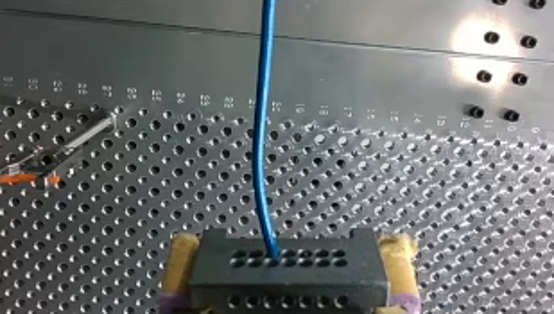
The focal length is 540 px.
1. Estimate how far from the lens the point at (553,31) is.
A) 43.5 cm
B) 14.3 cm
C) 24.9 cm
A
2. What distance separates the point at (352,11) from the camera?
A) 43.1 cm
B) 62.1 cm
A
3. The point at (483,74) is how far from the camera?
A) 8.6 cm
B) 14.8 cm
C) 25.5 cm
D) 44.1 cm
D
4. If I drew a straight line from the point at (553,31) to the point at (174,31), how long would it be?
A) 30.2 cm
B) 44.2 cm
A
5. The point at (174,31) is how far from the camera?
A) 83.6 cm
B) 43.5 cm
B
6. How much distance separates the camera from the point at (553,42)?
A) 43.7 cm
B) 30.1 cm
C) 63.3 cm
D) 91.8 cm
A
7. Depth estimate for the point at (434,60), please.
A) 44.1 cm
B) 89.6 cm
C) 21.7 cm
A
